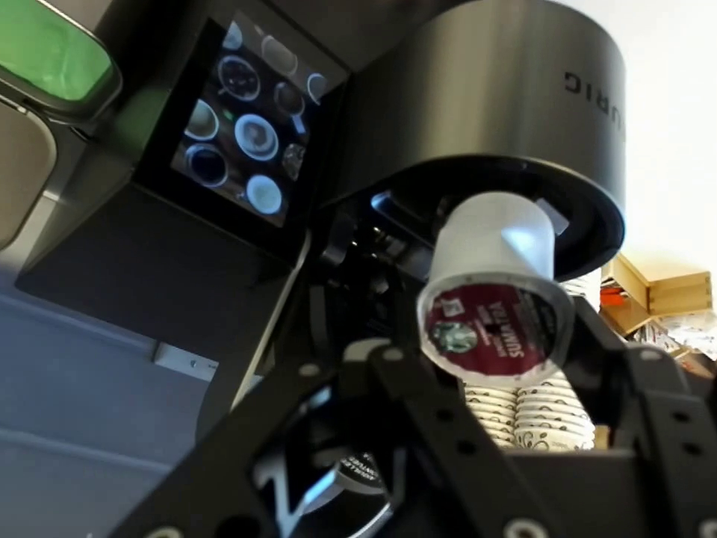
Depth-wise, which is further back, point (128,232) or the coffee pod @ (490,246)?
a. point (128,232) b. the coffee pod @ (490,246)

a

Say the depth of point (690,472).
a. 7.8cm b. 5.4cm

a

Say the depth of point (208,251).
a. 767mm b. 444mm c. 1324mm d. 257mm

d

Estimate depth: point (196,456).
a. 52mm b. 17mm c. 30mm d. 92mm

d

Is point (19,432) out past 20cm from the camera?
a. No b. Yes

b

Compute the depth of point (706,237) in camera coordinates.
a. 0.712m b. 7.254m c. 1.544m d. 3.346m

a

